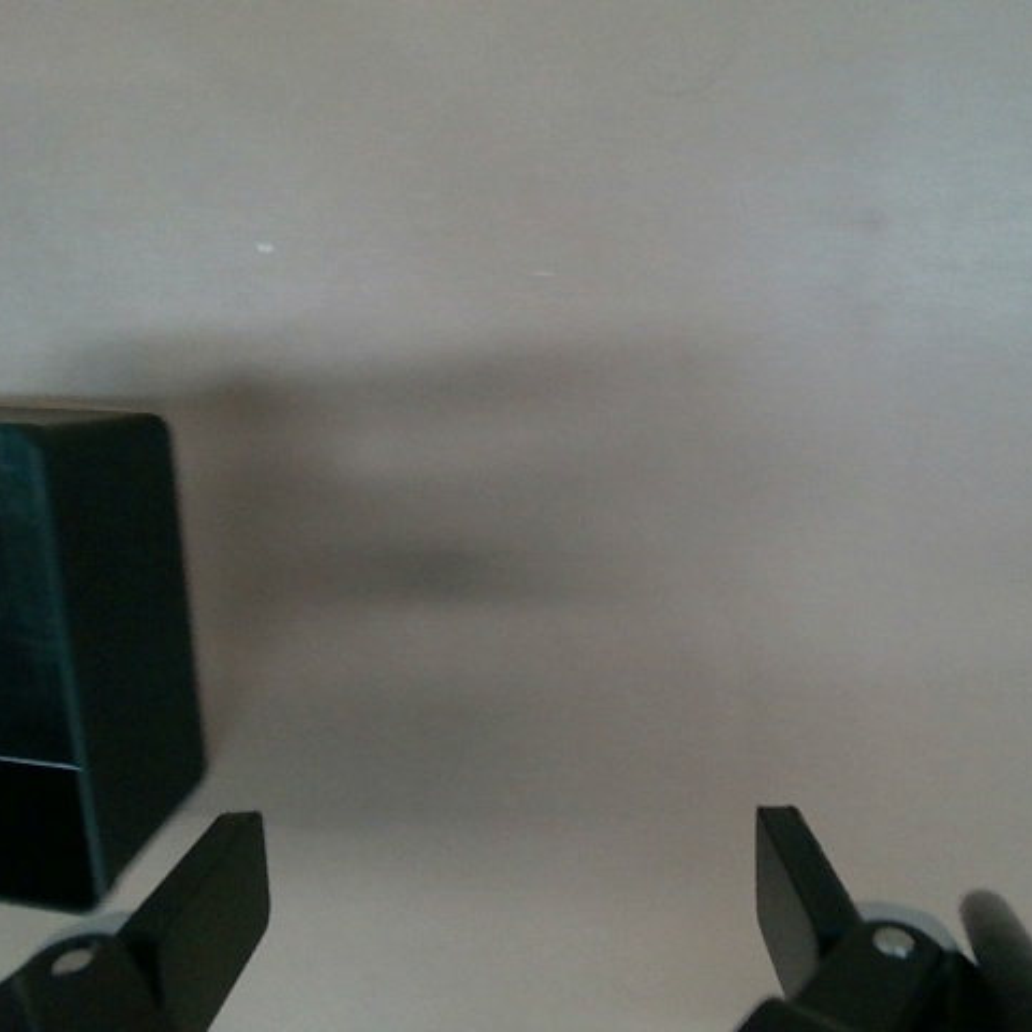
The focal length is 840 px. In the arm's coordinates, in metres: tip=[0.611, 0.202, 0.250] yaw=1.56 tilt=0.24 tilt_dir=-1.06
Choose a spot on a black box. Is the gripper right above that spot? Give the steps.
Black box: pixel (37, 725)
Going straight down, the gripper lands at: (648, 520)
Offset right in the picture: about -0.341 m
Offset up in the picture: about -0.123 m
Picture right, in the arm's axes = (cos(yaw), sin(yaw)) = (cos(1.56), sin(1.56)) = (0.011, 1.000)
Picture up, in the arm's axes = (-sin(yaw), cos(yaw)) = (-1.000, 0.011)
Move = offset right * picture right + offset up * picture up = -0.341 * (0.011, 1.000) + (-0.123) * (-1.000, 0.011) = (0.119, -0.342) m
New position = tip + move = (0.611, 0.202) + (0.119, -0.342) = (0.730, -0.140) m
Distance to move = sqrt(0.119^2 + (-0.342)^2) = 0.362 m
Lined up (within 0.02 m)? 0.362 >= 0.02, so no
